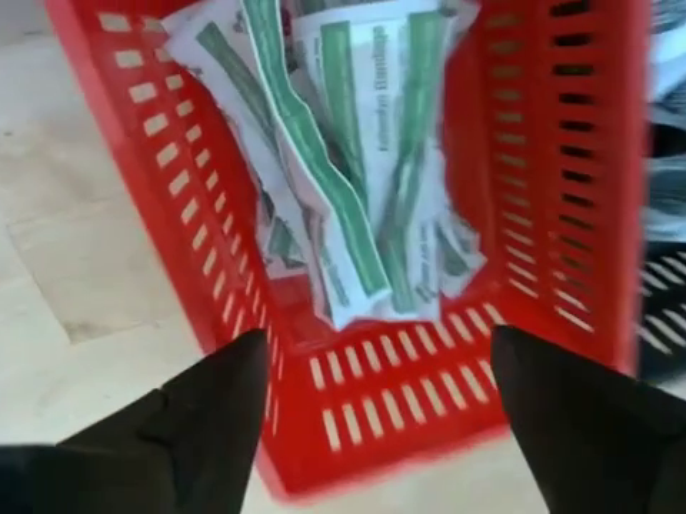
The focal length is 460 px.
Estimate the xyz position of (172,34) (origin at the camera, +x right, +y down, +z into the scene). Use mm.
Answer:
(-43, -56, 116)

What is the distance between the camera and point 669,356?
15.2cm

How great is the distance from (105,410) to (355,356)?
3.91 inches

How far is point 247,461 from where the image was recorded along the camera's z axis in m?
0.089

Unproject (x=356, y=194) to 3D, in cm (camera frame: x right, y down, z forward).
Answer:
(0.3, -1.6, 11.8)

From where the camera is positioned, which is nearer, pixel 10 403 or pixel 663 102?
pixel 663 102

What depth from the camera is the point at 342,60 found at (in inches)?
4.19

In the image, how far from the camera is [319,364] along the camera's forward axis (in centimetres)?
17.1

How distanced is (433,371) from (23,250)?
0.462 ft

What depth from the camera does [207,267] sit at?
0.113 m

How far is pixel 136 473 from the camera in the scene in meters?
0.050

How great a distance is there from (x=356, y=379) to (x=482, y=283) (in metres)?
0.061

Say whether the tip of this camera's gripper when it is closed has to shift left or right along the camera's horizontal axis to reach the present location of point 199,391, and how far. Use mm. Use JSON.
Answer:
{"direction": "left", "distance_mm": 31}

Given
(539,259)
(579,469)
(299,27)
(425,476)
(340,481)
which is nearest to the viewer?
(579,469)

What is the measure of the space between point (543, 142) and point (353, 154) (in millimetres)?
59

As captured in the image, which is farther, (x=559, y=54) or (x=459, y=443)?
(x=459, y=443)

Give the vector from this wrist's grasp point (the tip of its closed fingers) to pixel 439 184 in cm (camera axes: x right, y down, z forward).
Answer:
(1.9, -4.1, 2.3)

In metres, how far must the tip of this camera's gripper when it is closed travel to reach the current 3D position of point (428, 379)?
0.057

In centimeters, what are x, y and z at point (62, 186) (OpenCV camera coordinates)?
(-8.6, -2.2, 14.0)

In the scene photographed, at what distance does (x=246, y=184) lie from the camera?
5.85 inches

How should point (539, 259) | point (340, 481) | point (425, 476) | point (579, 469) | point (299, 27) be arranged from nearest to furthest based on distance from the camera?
point (579, 469), point (299, 27), point (340, 481), point (539, 259), point (425, 476)

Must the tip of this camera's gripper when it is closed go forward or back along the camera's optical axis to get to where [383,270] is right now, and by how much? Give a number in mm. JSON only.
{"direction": "forward", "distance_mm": 19}

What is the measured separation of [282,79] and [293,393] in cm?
10.2

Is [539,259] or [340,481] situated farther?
[539,259]

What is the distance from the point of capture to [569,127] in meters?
0.124

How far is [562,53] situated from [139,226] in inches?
5.19

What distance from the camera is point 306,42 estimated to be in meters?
0.106
